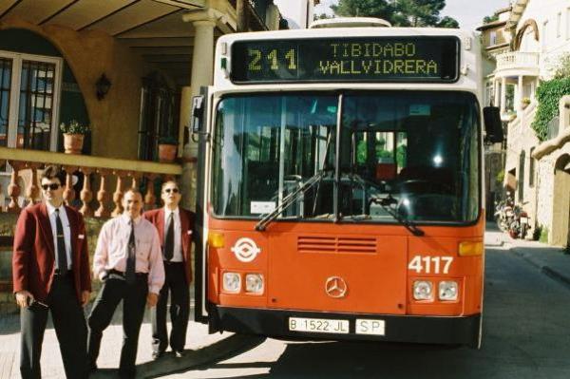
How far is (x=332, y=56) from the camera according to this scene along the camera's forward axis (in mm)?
6875

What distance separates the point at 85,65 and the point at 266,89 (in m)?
8.76

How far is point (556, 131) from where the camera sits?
26828mm

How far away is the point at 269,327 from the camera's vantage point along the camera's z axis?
6641 millimetres

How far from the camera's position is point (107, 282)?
6.49 m

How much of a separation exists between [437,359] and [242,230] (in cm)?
286

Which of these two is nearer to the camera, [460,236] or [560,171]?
[460,236]

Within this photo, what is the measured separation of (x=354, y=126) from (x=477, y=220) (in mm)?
1299

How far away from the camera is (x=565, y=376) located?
24.7 feet

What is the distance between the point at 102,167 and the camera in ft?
35.1

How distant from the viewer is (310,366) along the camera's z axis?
7.64 metres

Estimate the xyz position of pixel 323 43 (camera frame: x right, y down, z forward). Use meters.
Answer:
(0.35, -1.31, 6.92)

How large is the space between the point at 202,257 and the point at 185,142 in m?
6.91

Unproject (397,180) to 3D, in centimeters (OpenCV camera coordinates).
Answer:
(95, -8, 649)

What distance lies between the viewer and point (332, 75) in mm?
6789

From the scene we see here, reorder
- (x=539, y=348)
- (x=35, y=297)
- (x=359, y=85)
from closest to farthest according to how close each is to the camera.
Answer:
(x=35, y=297)
(x=359, y=85)
(x=539, y=348)

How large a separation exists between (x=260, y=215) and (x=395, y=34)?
6.51 feet

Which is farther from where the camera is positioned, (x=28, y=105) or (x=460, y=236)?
(x=28, y=105)

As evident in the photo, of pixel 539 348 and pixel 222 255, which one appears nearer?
pixel 222 255

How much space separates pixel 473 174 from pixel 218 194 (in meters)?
2.23

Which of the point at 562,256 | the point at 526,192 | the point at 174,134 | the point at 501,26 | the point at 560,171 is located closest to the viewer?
the point at 174,134

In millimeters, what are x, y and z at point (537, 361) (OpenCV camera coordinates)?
(2700, 1840, 8242)

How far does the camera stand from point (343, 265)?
6.52 meters
